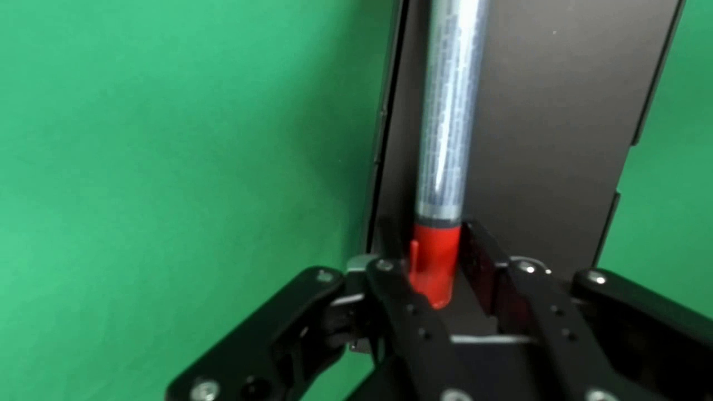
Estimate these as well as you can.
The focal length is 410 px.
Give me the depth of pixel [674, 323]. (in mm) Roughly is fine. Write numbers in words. one hundred millimetres
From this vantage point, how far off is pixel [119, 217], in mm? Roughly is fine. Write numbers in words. two hundred fifty-eight millimetres
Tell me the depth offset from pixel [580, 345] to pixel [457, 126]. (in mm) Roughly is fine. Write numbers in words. fifty-five millimetres
